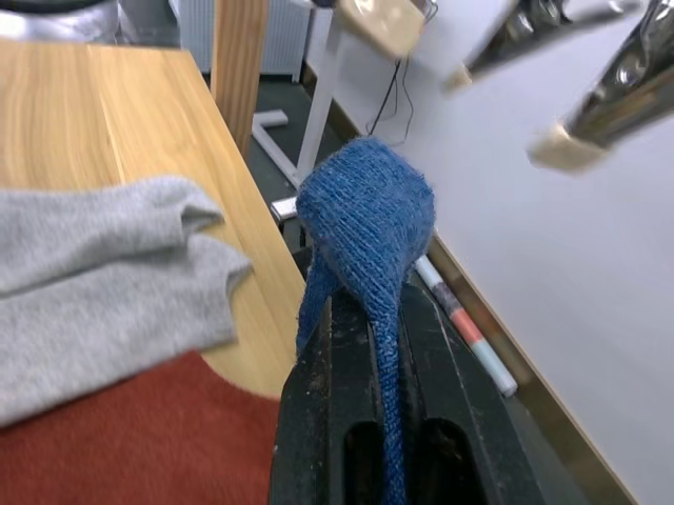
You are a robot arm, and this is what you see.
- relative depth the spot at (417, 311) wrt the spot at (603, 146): -6 cm.
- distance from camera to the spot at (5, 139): 32 cm.
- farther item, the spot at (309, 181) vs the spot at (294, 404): The spot at (309, 181).
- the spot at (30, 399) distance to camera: 19 cm.
